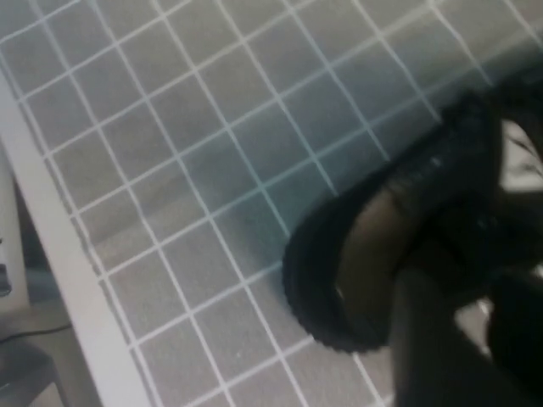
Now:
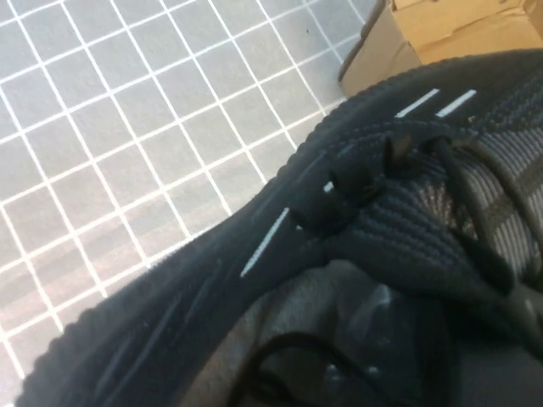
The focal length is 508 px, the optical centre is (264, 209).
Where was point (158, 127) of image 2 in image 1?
out of view
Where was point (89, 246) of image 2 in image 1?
[243, 140]
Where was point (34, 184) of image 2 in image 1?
[180, 73]
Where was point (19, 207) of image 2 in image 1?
[164, 99]
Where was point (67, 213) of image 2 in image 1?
[217, 103]
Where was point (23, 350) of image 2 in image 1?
[174, 260]
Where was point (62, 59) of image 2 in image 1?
out of view
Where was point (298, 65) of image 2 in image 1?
out of view
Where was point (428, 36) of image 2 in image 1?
out of view
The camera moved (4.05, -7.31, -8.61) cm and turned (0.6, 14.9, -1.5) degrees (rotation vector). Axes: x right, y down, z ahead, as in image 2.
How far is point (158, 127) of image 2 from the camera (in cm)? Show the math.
Same point in image 1: out of view, so can't triangulate
Depth by eye ≈ 43.5 cm
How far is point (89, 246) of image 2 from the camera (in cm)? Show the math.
Same point in image 1: (243, 140)
Lens distortion: small
Corrected for the turn = (243, 140) rotated by (-0.6, -14.9, 1.5) degrees = (108, 140)
Parallax in y = 140 − 246 = -106 px
Pixels from centre = 140 − 209 = -69 px
Depth = (focal length × move down − pixels from centre × move ahead) / parallax = (508 × (-7.31) − (-69) × (-8.61)) / (-106) = (-3713.48 − 594.09) / (-106) = -4307.57 / (-106) = 40.6 cm
